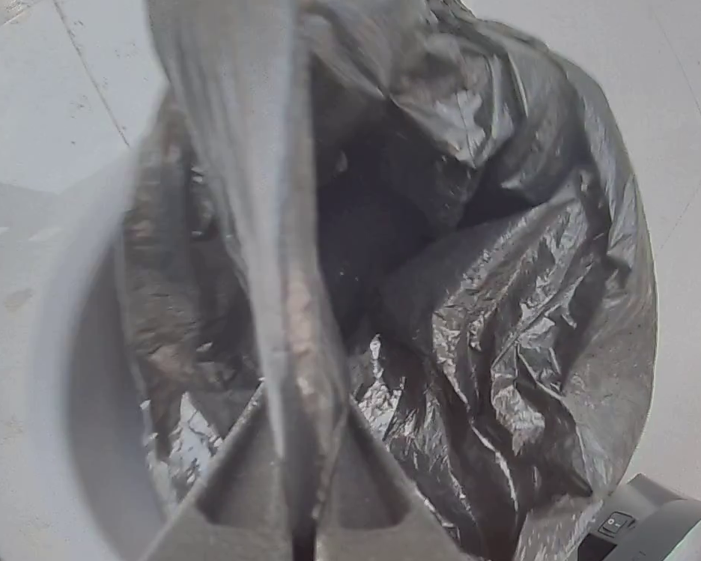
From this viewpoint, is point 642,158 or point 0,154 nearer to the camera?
point 0,154

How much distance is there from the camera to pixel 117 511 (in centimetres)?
32.9

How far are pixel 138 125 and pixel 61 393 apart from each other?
0.838 feet

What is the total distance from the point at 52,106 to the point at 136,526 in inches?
16.29

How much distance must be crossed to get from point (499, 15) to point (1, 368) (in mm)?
654

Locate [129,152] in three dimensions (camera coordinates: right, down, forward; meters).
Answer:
(-0.190, -0.104, 0.288)

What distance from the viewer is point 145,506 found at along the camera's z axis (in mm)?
339

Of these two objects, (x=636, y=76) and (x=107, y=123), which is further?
(x=636, y=76)

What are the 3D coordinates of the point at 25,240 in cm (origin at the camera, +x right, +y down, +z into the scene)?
(-28.0, -1.9, 26.9)

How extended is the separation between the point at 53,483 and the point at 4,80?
39.2 cm

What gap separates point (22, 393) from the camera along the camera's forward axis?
11.25 inches

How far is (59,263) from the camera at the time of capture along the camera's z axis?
28.2 centimetres

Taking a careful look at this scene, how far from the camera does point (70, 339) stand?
0.295m

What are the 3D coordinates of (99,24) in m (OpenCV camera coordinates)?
(-0.229, -0.225, 0.256)

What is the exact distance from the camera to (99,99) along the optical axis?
271 millimetres

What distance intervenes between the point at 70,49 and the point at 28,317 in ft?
0.822

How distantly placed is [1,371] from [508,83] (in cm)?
43.0

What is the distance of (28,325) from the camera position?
28.0 centimetres

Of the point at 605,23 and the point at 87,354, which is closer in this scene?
the point at 87,354

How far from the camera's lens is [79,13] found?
0.247m

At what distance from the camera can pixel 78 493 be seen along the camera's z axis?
0.315m
